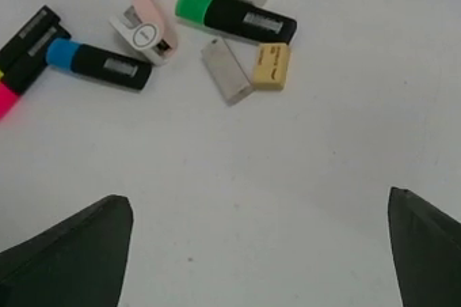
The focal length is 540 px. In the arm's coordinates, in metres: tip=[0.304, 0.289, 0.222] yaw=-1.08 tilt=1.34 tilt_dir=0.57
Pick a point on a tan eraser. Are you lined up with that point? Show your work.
Tan eraser: at (273, 56)
Spot straight below the gripper: (384, 303)
Offset right in the image: about -0.059 m
Offset up in the image: about 0.173 m
Image right, in the arm's axes = (cos(yaw), sin(yaw)) = (cos(-1.08), sin(-1.08)) = (0.471, -0.882)
Image up, in the arm's axes = (-sin(yaw), cos(yaw)) = (0.882, 0.471)
Move = offset right * image right + offset up * image up = -0.059 * (0.471, -0.882) + 0.173 * (0.882, 0.471) = (0.125, 0.134) m
Target = tip + move = (0.304, 0.289) + (0.125, 0.134) = (0.429, 0.423) m
Distance to move = sqrt(0.125^2 + 0.134^2) = 0.183 m
Lined up (within 0.02 m)? 0.183 >= 0.02, so no
